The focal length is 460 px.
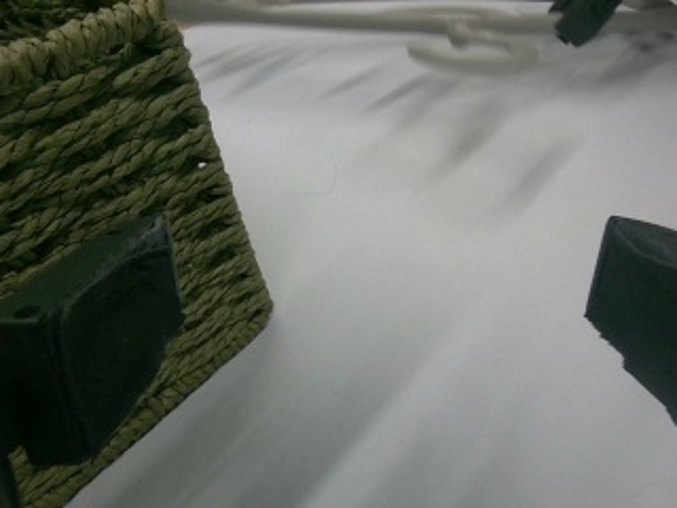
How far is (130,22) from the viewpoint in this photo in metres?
0.10

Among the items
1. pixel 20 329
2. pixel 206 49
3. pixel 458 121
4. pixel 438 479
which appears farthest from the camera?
pixel 206 49

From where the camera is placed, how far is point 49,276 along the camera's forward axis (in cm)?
7.2

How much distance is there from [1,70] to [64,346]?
0.06 meters

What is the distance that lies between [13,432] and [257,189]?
20.0 centimetres

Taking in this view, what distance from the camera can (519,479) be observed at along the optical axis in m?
0.13

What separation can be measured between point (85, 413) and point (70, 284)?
0.061ft

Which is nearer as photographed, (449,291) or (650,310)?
(650,310)

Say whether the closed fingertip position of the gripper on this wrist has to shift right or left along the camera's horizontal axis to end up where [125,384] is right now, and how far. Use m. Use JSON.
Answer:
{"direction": "left", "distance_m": 0.048}

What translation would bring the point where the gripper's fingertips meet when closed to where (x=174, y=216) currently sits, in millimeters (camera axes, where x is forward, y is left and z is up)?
(23, 61, 13)

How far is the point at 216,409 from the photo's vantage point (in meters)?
0.16

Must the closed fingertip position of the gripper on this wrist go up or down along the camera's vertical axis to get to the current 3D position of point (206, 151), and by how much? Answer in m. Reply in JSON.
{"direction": "up", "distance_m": 0.031}

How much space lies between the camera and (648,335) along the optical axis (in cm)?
7.5

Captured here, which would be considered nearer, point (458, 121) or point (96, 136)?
point (96, 136)

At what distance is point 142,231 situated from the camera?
0.271 ft

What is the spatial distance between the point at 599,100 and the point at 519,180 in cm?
11.0

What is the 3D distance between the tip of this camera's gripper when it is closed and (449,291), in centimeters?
8.5

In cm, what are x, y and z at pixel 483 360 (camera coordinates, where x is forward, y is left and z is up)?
(16.4, -5.2, -3.9)

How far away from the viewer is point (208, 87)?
35.8 cm

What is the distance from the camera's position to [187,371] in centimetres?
16.1

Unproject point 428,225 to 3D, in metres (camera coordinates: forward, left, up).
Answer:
(0.219, -0.043, 0.014)

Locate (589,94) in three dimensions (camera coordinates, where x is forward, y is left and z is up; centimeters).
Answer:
(29.7, -16.6, 10.6)

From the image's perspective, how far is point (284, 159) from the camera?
273mm

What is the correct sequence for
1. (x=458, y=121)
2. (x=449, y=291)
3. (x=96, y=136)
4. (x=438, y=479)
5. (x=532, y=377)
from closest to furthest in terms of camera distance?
(x=96, y=136)
(x=438, y=479)
(x=532, y=377)
(x=449, y=291)
(x=458, y=121)

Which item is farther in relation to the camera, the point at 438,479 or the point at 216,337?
the point at 216,337

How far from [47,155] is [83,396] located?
0.202 feet

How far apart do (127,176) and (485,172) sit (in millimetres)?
184
